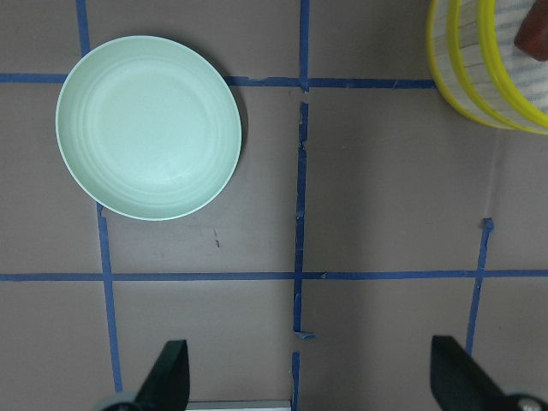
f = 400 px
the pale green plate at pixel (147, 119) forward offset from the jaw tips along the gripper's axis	305 mm.
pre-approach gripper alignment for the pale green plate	161 mm to the left, then 123 mm up.
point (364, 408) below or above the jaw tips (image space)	Below.
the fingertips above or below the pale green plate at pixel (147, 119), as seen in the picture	Below.
